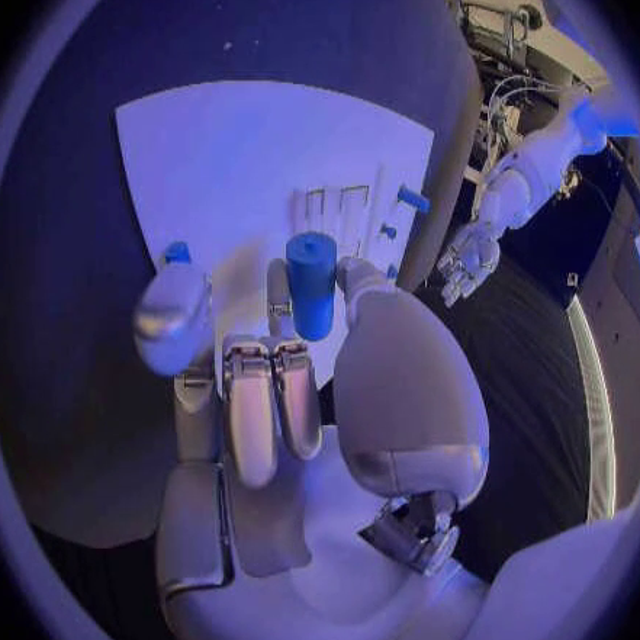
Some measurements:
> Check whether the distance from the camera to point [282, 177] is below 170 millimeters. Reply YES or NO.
YES
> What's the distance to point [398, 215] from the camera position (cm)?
I'd say 27.7 centimeters.
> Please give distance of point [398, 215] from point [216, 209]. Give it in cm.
Looks like 26.3 centimeters.
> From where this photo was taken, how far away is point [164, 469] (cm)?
Estimated at 15.6 centimeters.
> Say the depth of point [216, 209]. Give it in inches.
I'd say 4.3 inches.
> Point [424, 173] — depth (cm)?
The camera is 28.0 centimeters from point [424, 173].
